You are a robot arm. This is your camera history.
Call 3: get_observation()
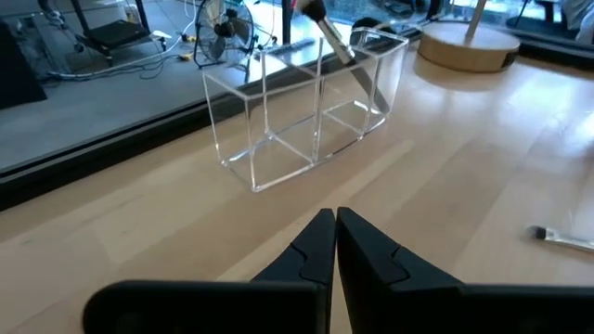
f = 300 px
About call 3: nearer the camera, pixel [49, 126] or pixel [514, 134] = Pixel [514, 134].
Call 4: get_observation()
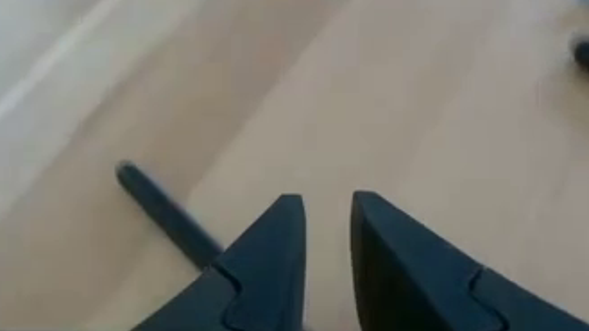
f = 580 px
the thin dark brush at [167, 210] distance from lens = 6 in.
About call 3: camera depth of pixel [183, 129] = 11 in.
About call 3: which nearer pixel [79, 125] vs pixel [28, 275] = Pixel [28, 275].
